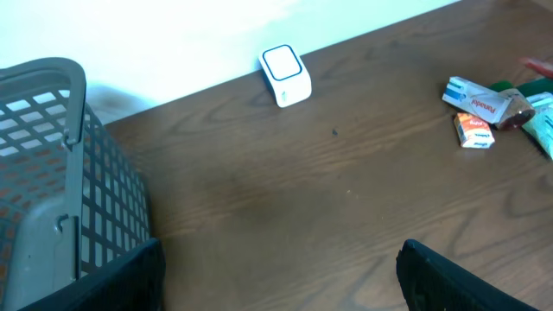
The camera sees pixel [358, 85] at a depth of 67.9 centimetres.
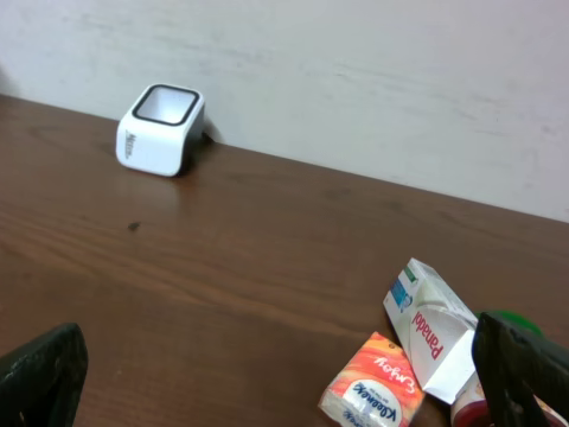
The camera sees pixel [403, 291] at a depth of 32.6 centimetres.
